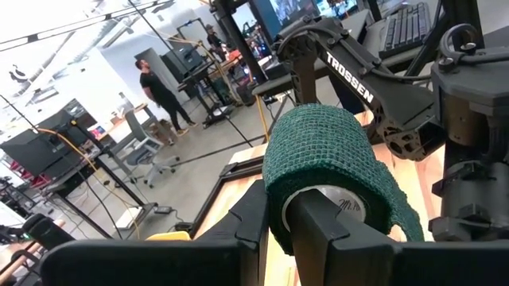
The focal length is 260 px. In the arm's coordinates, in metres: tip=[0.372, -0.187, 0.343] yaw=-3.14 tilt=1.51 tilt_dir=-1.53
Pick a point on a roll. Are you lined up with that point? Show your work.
Roll: at (318, 170)
Going straight down, the gripper lands at: (280, 190)
Offset right in the image ≈ 0.019 m
Offset up in the image ≈ -0.017 m (measured in the arm's xy plane; from this camera angle, the point appears above the landing spot)
Image right, in the arm's axes = (cos(yaw), sin(yaw)) = (cos(-3.14), sin(-3.14)) = (-1.000, -0.002)
Image up, in the arm's axes = (-sin(yaw), cos(yaw)) = (0.002, -1.000)
Move = offset right × image right + offset up × image up = 0.019 × (-1.000, -0.002) + (-0.017) × (0.002, -1.000) = (-0.019, 0.017) m
Target = tip + move = (0.372, -0.187) + (-0.019, 0.017) = (0.353, -0.170) m
Length of the move = √((-0.019)² + 0.017²) = 0.025 m
Lined up (within 0.02 m)? 0.025 ≥ 0.02, so no
